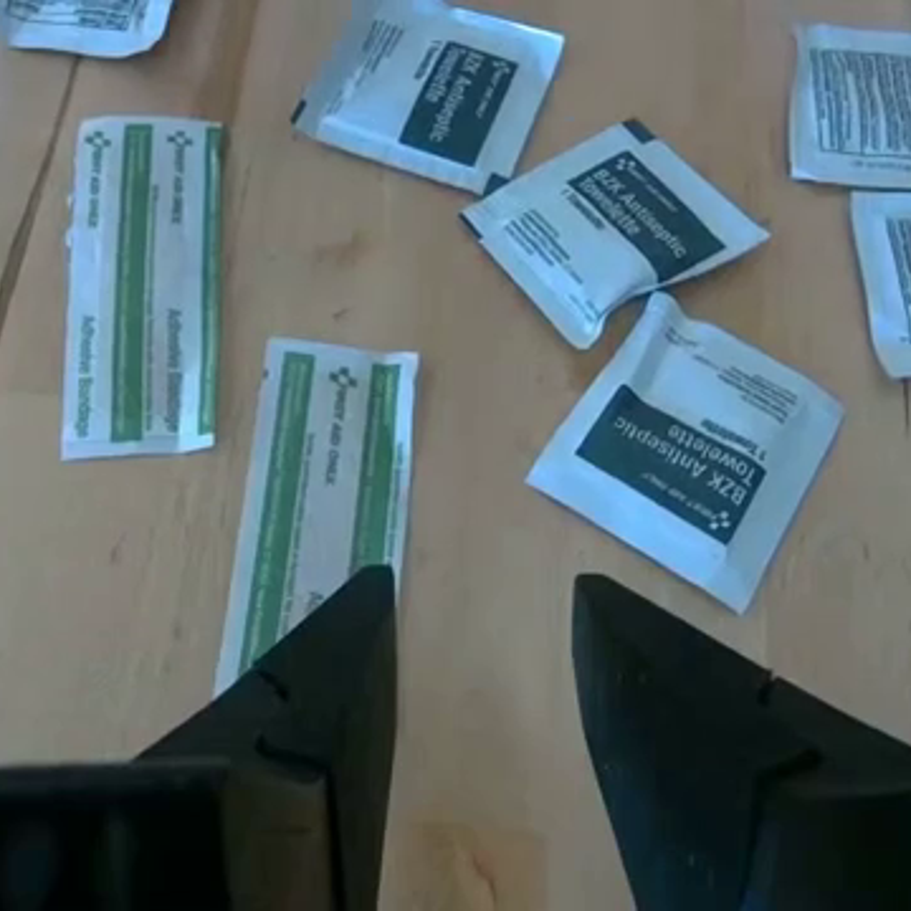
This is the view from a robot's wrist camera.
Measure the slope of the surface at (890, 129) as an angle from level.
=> Approximately 1°.
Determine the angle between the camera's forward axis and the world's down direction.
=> Approximately 19°.
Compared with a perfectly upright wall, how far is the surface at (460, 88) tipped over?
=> Approximately 89°.
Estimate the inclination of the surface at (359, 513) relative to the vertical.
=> Approximately 90°.
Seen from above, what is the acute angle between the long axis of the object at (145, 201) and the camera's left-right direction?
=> Approximately 86°.
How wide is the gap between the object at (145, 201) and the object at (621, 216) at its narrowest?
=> Approximately 2.3 inches.
